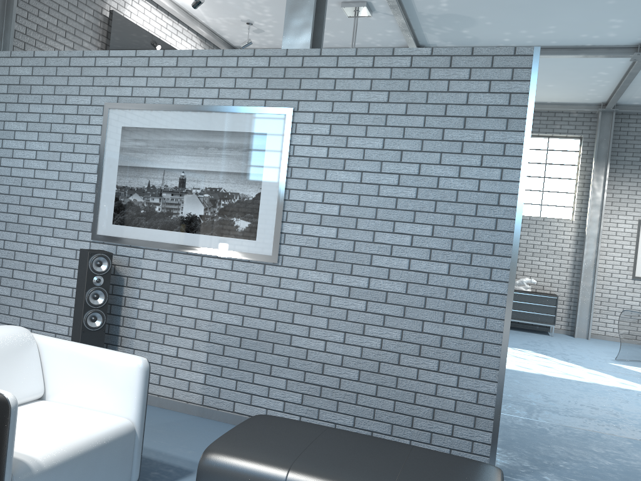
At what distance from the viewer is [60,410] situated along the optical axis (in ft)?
8.52

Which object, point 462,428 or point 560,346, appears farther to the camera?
point 560,346

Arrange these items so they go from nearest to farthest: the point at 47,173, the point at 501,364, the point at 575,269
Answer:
the point at 501,364 < the point at 47,173 < the point at 575,269

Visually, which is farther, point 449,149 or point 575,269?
point 575,269

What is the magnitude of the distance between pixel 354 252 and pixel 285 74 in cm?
125

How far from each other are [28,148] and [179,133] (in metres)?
1.36

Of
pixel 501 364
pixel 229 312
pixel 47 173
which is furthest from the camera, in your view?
pixel 47 173

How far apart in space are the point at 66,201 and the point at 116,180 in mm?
481

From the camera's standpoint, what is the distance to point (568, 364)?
7.02 meters

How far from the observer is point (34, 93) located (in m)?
4.29

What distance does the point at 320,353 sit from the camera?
3514mm

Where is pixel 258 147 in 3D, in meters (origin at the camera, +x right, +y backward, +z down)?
(-0.41, -3.66, -0.61)

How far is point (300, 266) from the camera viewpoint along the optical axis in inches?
140

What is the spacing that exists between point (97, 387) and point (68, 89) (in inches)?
100

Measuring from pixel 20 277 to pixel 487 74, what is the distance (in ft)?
12.1

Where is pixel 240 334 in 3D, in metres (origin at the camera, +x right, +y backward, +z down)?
(-0.53, -3.69, 0.63)

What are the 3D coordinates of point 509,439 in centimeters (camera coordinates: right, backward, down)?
(135, -397, 142)

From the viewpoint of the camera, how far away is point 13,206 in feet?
14.2

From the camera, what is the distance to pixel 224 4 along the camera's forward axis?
22.4 ft

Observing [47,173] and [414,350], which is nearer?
[414,350]

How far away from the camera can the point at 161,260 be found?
390 cm

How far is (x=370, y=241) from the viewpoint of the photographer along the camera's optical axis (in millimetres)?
3424

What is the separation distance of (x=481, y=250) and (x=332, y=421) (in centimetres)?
140
